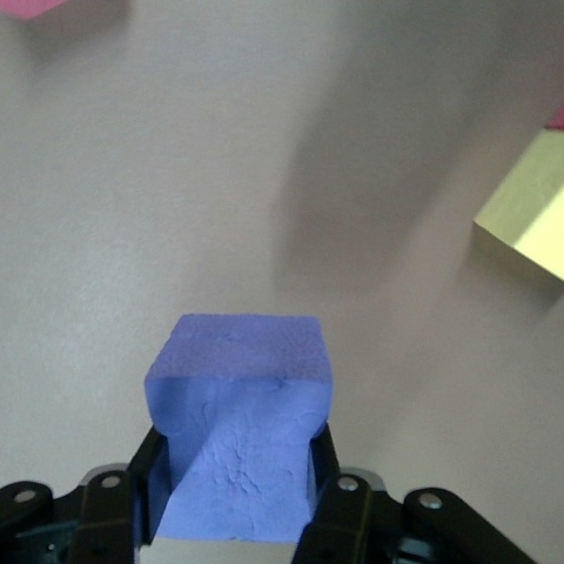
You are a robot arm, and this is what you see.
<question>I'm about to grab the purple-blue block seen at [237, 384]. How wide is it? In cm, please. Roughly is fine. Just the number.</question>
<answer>5</answer>
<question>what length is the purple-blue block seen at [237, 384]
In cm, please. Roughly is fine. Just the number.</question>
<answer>8</answer>
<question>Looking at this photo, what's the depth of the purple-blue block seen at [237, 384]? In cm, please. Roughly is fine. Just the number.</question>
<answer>14</answer>
